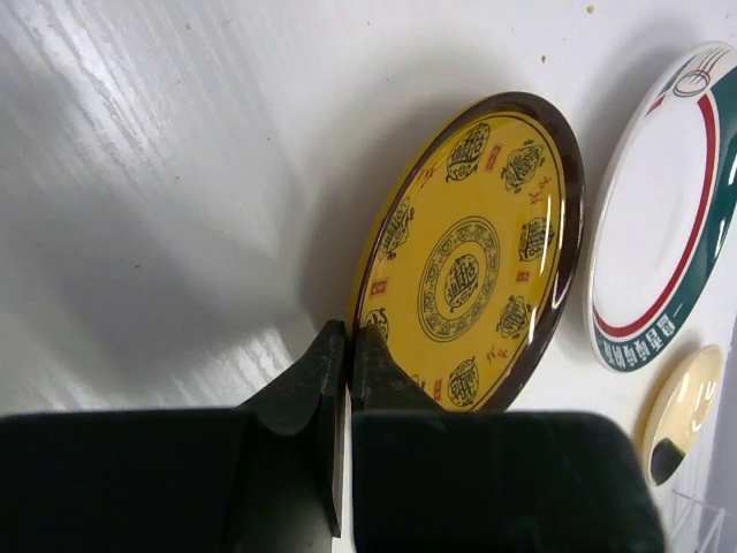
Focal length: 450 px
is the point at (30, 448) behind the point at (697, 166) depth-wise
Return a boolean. False
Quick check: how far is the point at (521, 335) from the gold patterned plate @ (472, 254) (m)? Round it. 0.06 m.
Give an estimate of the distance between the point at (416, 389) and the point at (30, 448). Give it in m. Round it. 0.07 m.
